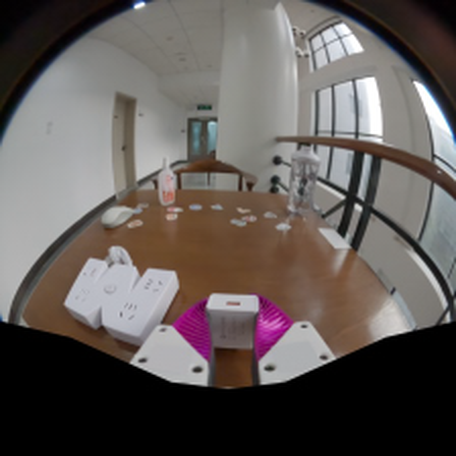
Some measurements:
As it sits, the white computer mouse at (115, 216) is 3.7 cm tall.
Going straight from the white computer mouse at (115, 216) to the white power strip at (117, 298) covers 28.8 cm.
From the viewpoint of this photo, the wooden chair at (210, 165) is 118.2 cm away.
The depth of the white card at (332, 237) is 40.8 cm.
